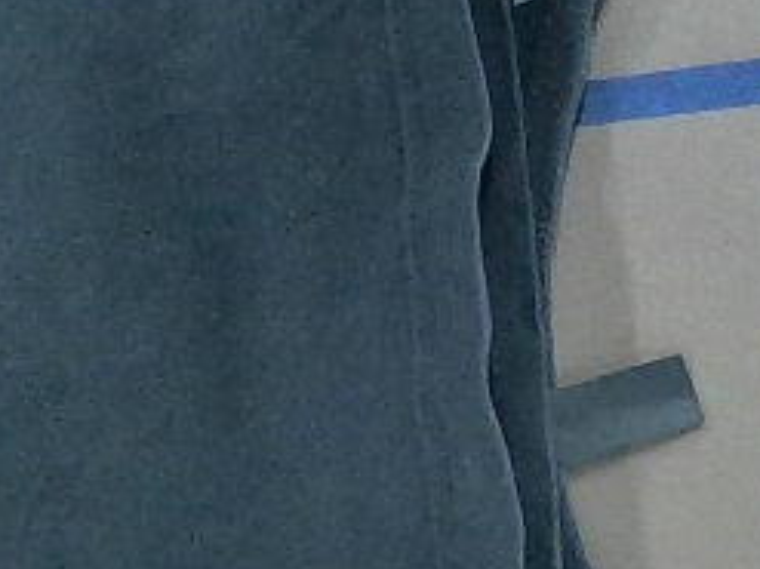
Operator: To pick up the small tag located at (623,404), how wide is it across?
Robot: around 0.018 m
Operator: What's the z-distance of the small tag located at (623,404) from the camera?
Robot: around 0.309 m
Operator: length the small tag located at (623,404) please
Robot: around 0.031 m
